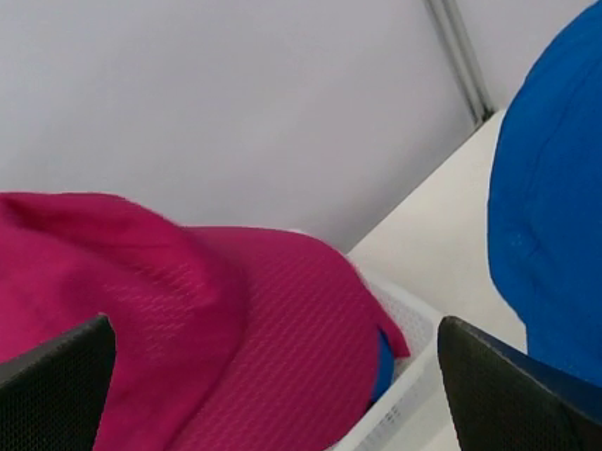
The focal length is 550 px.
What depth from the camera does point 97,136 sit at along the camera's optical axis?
0.677m

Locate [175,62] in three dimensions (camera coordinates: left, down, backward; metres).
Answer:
(0.159, -0.205, -0.695)

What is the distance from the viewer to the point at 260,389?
241 millimetres

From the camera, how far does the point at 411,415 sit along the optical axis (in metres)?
0.628

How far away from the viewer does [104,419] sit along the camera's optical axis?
0.662ft

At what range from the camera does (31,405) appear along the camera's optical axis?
0.096 metres

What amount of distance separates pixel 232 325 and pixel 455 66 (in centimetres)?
78.8

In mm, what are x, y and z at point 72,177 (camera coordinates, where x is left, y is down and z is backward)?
(285, -60, -677)

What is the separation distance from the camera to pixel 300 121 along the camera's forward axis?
0.812 metres

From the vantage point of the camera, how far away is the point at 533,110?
0.225 m

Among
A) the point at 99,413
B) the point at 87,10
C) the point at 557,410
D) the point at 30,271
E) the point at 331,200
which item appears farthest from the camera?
the point at 331,200

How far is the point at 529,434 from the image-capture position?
0.308 ft

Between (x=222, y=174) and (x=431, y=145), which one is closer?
(x=222, y=174)

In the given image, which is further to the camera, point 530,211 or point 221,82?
point 221,82

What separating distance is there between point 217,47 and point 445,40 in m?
0.378

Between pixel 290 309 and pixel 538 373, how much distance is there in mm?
168

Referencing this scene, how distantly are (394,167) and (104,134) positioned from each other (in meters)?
0.469

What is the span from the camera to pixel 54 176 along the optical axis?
666 millimetres

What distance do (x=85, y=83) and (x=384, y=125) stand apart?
0.454m

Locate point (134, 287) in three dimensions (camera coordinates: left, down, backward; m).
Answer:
(0.069, 0.025, -0.222)

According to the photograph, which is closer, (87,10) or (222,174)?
(87,10)

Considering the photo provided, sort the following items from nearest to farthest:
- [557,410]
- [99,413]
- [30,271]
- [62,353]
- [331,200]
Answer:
1. [557,410]
2. [62,353]
3. [99,413]
4. [30,271]
5. [331,200]

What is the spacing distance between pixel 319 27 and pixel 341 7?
1.62 inches
